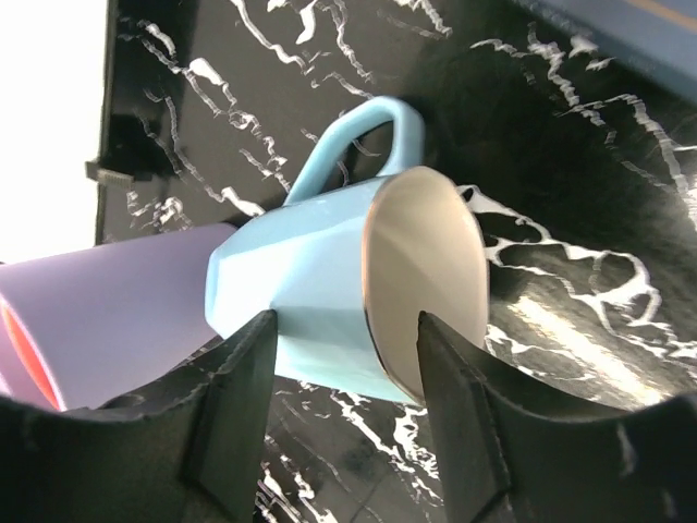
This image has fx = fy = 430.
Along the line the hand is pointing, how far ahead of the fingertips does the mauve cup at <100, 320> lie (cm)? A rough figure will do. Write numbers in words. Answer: Two centimetres
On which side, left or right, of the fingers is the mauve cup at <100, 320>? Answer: Left
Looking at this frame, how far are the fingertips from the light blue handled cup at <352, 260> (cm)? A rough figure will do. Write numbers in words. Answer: Four centimetres
